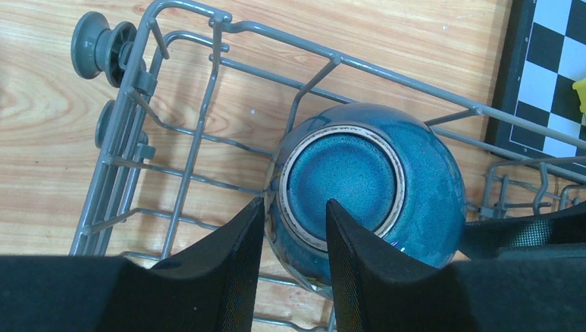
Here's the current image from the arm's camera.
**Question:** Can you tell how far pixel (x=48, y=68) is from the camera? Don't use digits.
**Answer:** twenty-one centimetres

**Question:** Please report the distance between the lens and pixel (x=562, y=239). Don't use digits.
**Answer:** eighteen centimetres

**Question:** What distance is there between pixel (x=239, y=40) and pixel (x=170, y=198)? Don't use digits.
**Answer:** twelve centimetres

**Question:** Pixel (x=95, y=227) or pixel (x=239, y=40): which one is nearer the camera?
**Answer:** pixel (x=95, y=227)

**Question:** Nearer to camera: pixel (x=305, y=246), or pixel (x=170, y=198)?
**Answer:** pixel (x=305, y=246)

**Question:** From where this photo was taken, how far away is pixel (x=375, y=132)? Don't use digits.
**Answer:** sixteen centimetres

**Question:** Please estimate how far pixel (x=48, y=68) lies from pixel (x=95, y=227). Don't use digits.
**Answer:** thirteen centimetres

